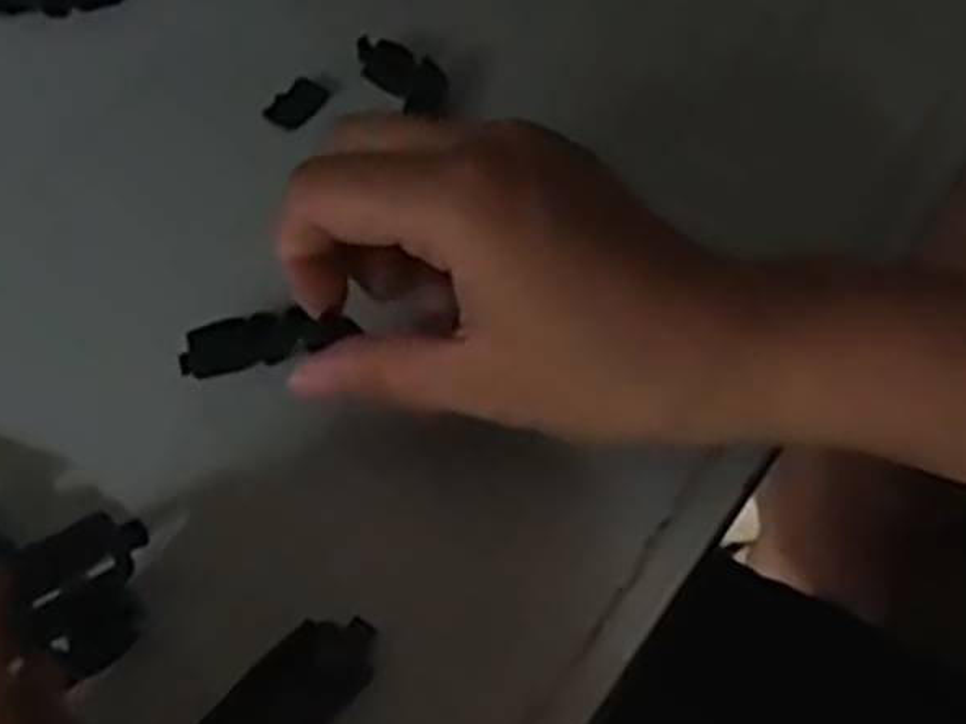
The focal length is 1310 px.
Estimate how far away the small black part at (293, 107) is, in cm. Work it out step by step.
Endpoints: (275, 125), (321, 80)
Actual size ≈ 2.1 cm
Size in pixels = √((321 − 275)² + (125 − 80)²) = 64 px
Distance from the camera = focal length × actual size ÷ size in pixels = 1310 × 2.1 ÷ 64 = 43.0 cm
